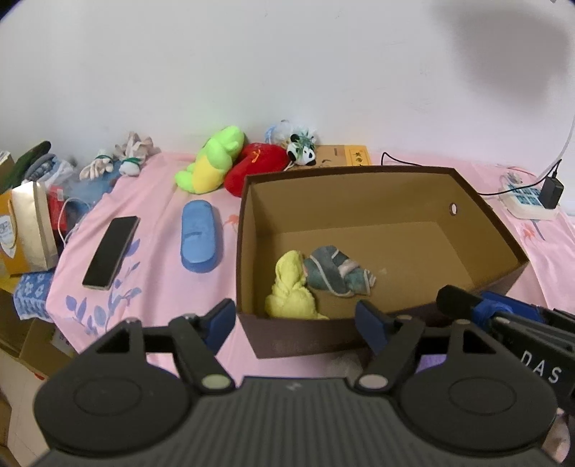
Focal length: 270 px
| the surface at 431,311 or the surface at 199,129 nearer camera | The surface at 431,311. |
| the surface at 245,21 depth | 400 millimetres. |
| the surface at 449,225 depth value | 382 millimetres. |
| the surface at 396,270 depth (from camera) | 356 millimetres. |
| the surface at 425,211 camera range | 408 millimetres. |
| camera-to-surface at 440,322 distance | 223 millimetres. |
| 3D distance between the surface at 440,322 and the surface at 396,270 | 138 millimetres. |
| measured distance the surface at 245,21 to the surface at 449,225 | 547 millimetres. |
